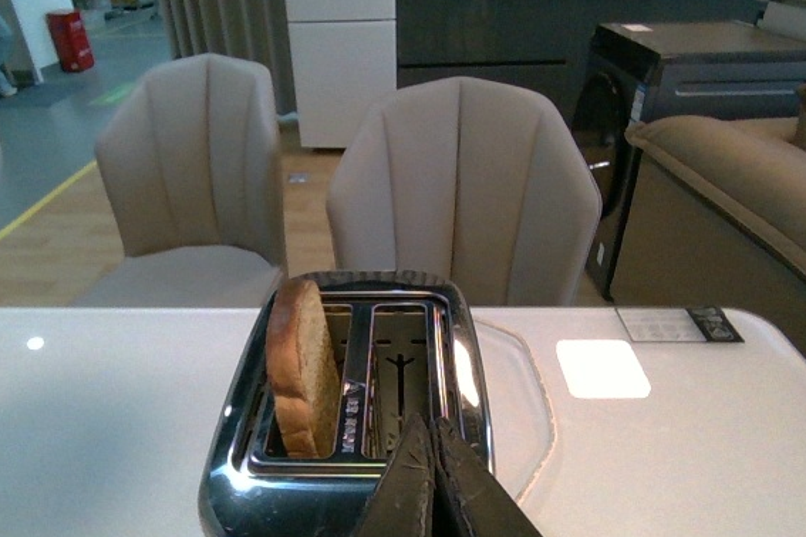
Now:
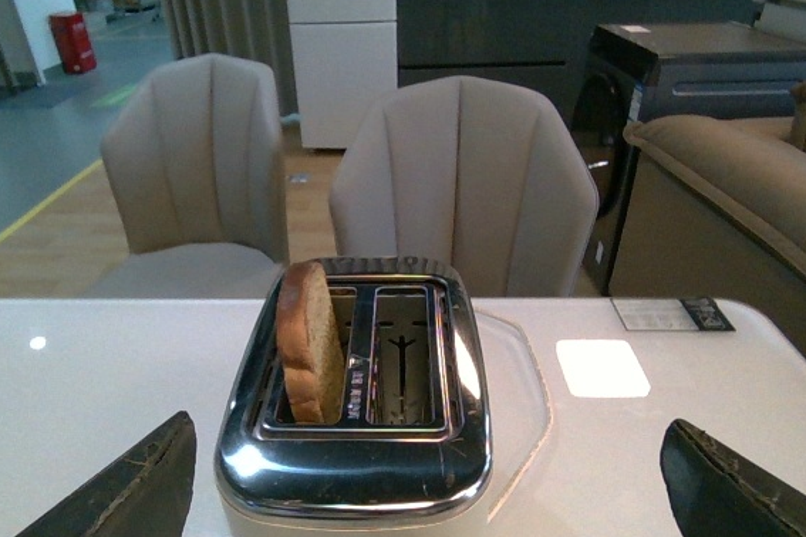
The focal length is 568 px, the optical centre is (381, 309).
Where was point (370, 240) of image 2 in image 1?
[368, 244]
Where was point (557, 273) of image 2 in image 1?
[560, 278]
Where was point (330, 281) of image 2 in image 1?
[325, 299]
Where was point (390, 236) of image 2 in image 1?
[388, 239]
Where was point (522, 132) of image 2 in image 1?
[523, 135]
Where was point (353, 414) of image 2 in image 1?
[347, 446]
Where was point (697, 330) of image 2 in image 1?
[704, 341]
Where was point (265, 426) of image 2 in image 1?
[253, 460]
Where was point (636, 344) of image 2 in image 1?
[642, 356]
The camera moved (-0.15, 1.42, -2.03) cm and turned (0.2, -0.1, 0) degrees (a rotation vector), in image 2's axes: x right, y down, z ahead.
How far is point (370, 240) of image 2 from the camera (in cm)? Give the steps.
In image 1: (368, 244)
Lens distortion: small
With the camera's turn undone = (368, 244) rotated by (-0.2, 0.1, 0) degrees = (369, 246)
Disparity in y = 246 − 240 = 6 px, too small to triangulate
Depth by eye ≈ 108.9 cm
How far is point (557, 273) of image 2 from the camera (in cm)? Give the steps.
In image 1: (560, 278)
Lens distortion: small
With the camera's turn undone = (560, 278) rotated by (-0.2, 0.1, 0) degrees = (561, 280)
Disparity in y = 280 − 273 = 7 px, too small to triangulate
Depth by eye ≈ 108.5 cm
